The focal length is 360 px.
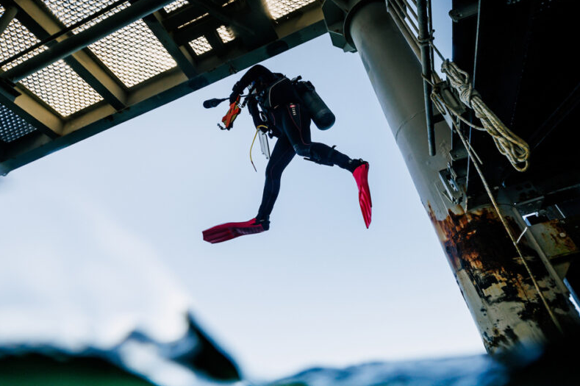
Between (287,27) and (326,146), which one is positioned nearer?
(326,146)

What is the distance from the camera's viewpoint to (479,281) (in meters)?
2.39

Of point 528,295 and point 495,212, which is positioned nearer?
point 528,295

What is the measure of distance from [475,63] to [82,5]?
557cm

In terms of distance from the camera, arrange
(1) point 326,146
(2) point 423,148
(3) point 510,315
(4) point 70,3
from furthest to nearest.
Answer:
(4) point 70,3 > (1) point 326,146 > (2) point 423,148 > (3) point 510,315

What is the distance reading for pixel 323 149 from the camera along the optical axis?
4.39m

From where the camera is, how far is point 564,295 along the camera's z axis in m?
2.22

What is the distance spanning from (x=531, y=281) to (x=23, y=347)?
2.61 m

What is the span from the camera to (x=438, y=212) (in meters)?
2.92

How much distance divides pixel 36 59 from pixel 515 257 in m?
5.92

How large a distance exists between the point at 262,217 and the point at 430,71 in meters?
2.83

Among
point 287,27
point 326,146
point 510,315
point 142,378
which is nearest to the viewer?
point 142,378

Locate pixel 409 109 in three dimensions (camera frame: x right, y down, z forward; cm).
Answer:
(110, -77, 342)

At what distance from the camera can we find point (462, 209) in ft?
9.02

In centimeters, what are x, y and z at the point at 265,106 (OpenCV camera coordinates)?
(-34, -115, 487)

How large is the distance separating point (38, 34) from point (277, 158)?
13.4 feet

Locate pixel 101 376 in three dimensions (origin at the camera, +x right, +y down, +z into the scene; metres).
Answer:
(-0.47, 0.45, 0.87)

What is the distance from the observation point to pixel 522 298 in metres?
2.25

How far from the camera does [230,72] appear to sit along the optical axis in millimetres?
6413

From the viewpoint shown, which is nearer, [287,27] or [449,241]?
[449,241]

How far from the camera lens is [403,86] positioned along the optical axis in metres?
3.58

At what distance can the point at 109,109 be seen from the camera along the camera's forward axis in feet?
21.6

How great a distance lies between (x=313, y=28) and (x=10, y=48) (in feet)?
15.6
